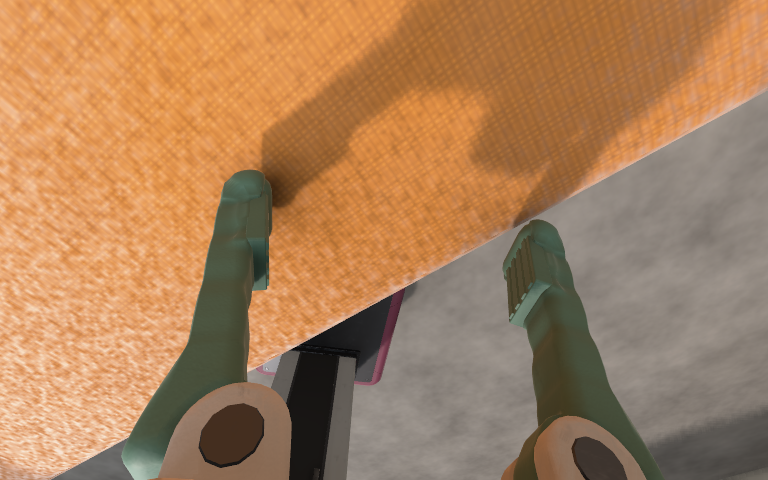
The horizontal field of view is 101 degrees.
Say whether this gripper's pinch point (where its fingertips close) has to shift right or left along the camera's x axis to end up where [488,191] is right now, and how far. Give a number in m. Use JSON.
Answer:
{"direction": "right", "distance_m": 0.041}

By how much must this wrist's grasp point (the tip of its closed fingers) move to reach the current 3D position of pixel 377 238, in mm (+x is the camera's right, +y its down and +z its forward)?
(-8, 6, 15)

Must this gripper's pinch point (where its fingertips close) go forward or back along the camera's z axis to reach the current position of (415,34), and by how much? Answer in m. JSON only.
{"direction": "back", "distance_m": 0.025}

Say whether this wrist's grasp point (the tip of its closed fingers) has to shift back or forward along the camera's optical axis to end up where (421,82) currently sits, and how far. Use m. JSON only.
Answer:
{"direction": "back", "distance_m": 0.018}

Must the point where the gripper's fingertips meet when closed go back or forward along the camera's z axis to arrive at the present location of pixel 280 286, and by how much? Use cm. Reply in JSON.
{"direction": "forward", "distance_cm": 2.9}

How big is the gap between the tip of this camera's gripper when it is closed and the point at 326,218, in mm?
33

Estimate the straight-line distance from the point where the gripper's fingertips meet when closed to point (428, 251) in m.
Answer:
0.03

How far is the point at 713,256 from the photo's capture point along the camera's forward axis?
1049 mm

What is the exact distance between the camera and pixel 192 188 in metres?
0.14

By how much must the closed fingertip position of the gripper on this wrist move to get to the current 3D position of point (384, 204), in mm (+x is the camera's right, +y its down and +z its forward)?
(-5, -9, 7)

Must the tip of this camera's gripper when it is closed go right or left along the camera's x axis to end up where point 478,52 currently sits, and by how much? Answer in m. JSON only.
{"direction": "right", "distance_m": 0.028}

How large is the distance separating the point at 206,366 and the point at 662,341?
167.5cm

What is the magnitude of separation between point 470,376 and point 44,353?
1.38 metres

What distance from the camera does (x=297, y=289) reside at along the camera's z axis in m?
0.17

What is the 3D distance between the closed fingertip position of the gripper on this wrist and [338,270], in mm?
43

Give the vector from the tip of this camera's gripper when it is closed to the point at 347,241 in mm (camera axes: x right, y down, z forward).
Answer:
(-23, 7, 16)

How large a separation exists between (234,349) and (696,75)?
0.579 feet

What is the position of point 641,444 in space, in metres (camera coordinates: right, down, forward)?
(0.052, 0.042, 0.065)

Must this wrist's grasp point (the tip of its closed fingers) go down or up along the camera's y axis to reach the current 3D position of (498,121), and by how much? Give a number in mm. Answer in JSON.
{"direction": "up", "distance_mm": 40}

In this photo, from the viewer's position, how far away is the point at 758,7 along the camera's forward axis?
0.354ft
